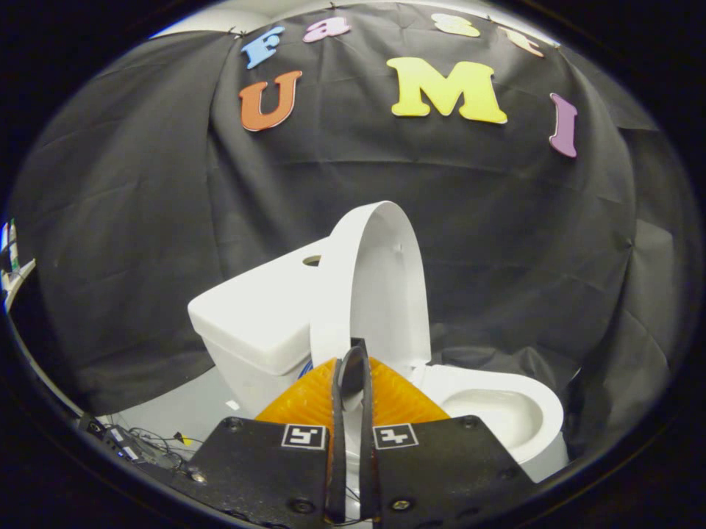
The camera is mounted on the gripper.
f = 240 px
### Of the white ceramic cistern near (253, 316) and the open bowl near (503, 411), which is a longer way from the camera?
The more distant is the open bowl.

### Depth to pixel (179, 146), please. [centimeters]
Somewhere near 67.6 cm.

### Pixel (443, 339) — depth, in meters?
Around 1.055 m.

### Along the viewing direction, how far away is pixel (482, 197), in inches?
I'd say 28.6 in.

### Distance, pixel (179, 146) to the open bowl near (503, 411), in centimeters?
Roughly 154.1 cm.

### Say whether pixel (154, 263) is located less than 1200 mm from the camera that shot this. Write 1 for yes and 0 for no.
1

